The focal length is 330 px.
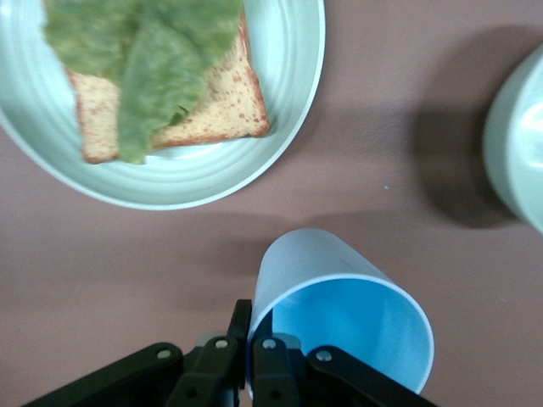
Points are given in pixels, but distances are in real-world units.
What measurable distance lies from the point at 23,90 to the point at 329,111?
0.623ft

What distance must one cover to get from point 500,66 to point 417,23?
0.207 ft

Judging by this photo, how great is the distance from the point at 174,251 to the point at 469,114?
22.8 centimetres

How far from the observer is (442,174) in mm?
231

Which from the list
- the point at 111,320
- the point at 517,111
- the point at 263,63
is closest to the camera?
the point at 517,111

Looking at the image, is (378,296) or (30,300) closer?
(378,296)

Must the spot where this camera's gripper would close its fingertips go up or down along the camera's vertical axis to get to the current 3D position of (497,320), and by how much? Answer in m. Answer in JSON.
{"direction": "down", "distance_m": 0.029}

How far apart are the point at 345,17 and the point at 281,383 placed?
0.686 feet

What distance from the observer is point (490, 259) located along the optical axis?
0.25m

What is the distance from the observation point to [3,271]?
24.0cm

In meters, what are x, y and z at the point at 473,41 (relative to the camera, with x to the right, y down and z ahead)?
(0.129, -0.107, 0.210)

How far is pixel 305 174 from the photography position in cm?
22.9

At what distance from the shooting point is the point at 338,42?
0.21 m

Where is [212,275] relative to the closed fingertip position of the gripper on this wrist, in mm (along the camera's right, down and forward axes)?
(-36, -11, 81)

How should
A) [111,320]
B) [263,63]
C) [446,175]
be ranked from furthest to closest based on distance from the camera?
[111,320]
[446,175]
[263,63]

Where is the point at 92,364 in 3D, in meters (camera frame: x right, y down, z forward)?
(-0.145, 0.126, 0.261)

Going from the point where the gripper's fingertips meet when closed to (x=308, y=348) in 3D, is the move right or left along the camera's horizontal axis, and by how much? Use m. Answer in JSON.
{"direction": "right", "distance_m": 0.030}

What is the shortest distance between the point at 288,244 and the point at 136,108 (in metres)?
0.11

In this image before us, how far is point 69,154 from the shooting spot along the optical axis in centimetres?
20.6

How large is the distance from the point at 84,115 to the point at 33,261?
12.3 centimetres

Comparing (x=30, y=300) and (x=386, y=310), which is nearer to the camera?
(x=386, y=310)

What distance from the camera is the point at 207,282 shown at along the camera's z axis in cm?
24.7

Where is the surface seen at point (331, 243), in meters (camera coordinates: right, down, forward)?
(0.031, 0.020, 0.180)

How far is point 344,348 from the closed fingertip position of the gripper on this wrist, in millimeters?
55

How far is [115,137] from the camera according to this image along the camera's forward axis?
0.20 m

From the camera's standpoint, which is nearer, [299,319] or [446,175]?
[299,319]

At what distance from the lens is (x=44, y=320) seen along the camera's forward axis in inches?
9.85
